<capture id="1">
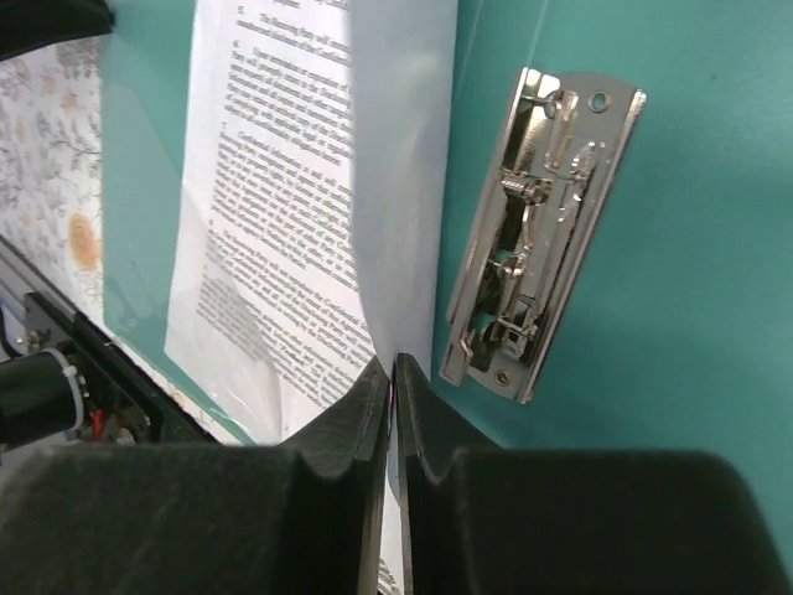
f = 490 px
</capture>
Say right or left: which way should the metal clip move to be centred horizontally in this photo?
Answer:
left
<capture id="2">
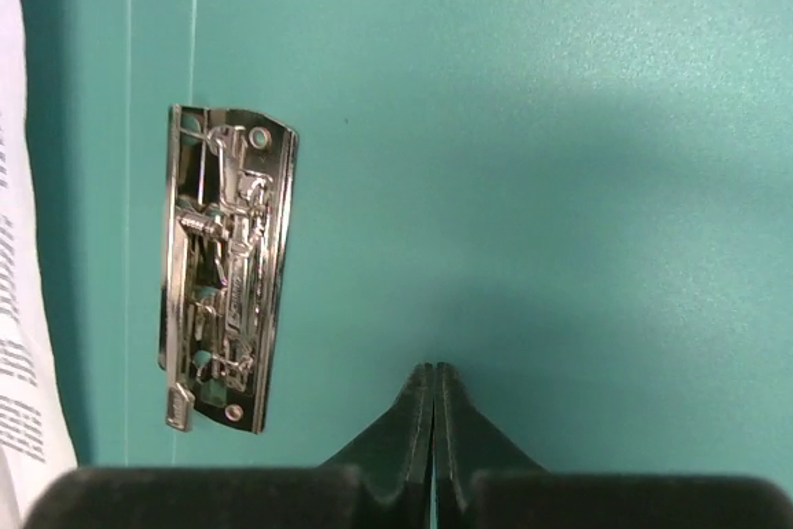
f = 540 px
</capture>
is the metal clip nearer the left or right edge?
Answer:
left
